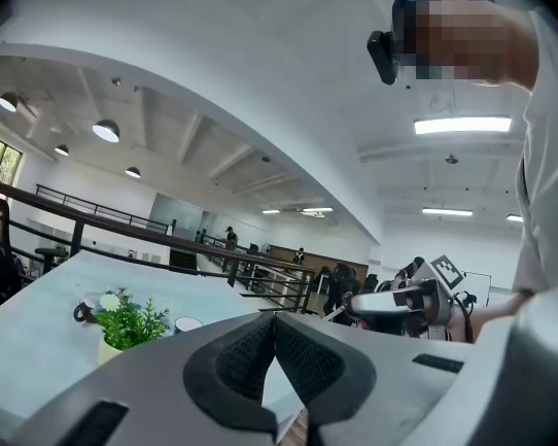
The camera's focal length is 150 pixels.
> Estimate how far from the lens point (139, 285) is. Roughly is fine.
Roughly 55 cm from the viewpoint.
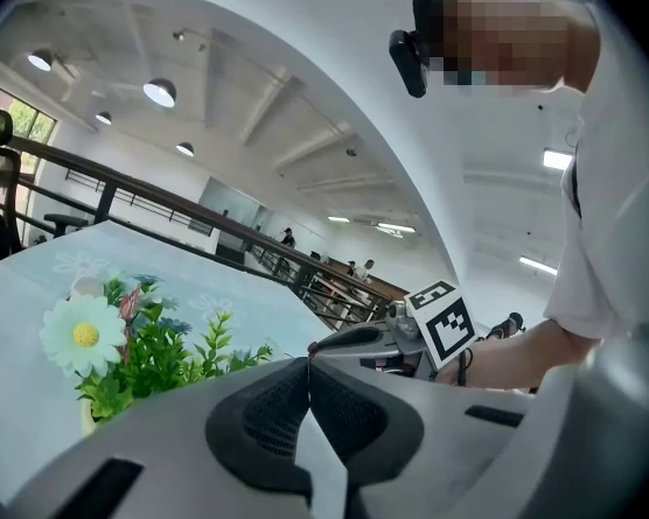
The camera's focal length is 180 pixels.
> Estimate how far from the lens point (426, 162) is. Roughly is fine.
Roughly 178 cm from the viewpoint.
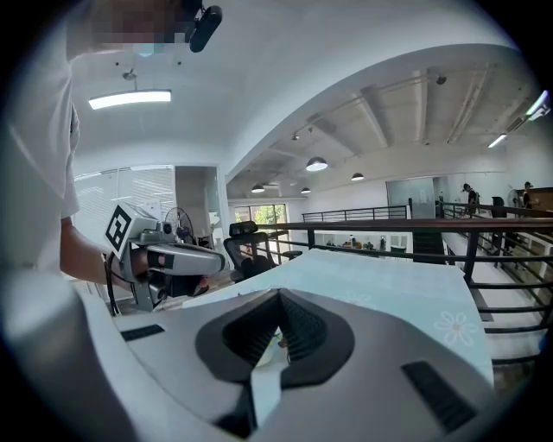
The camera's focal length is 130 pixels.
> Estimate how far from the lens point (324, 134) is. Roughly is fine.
Roughly 357 cm from the viewpoint.
